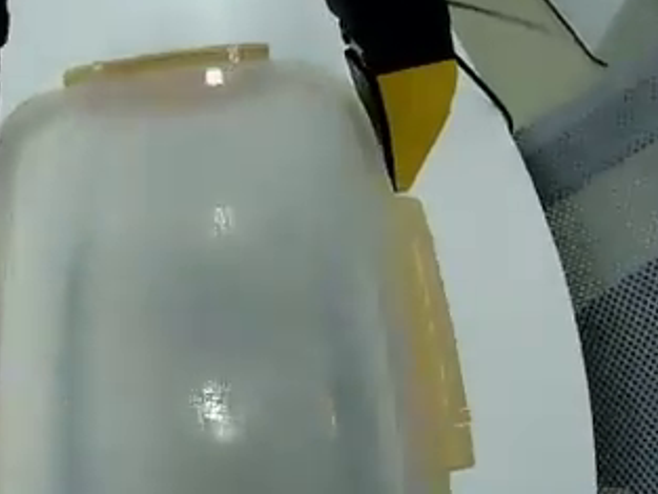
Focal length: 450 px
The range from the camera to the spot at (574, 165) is 22.9 centimetres.
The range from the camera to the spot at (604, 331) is 21.1 centimetres.
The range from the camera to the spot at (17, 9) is 24.6 centimetres.
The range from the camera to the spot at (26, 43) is 22.4 centimetres.
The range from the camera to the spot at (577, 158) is 22.7 centimetres.
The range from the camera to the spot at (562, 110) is 22.5 centimetres.
